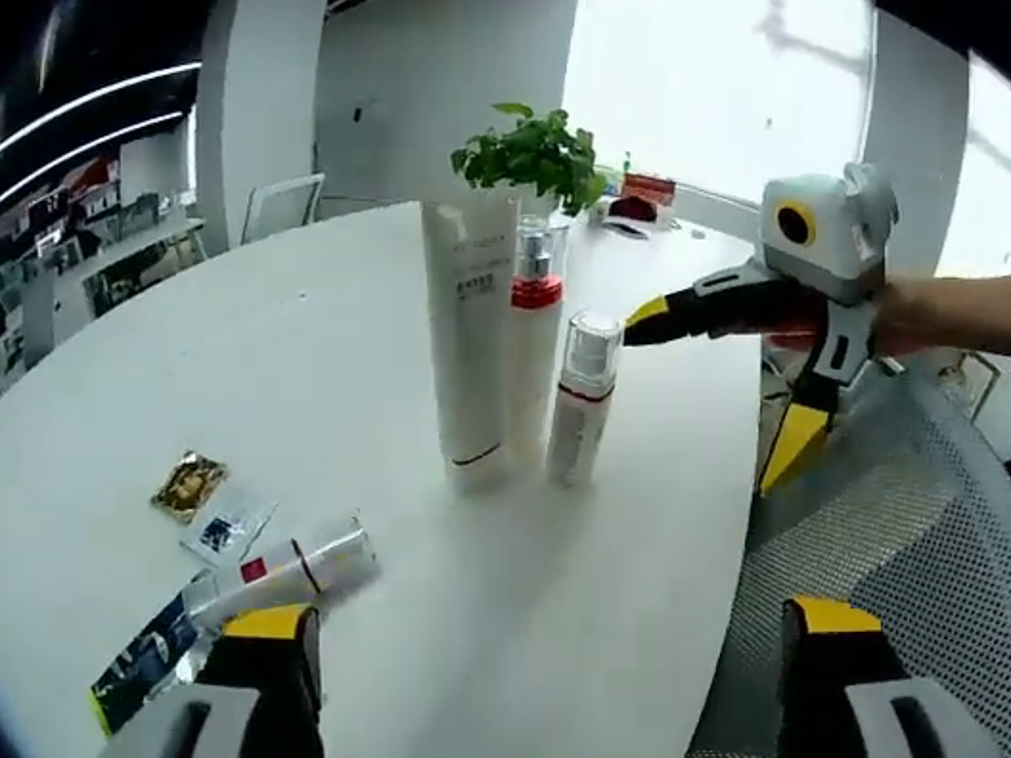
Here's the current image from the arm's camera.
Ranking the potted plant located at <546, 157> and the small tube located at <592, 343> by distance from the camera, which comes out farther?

the potted plant

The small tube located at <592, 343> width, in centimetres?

roughly 3.2 cm

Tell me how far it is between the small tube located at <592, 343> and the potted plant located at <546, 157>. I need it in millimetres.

roughly 818 mm

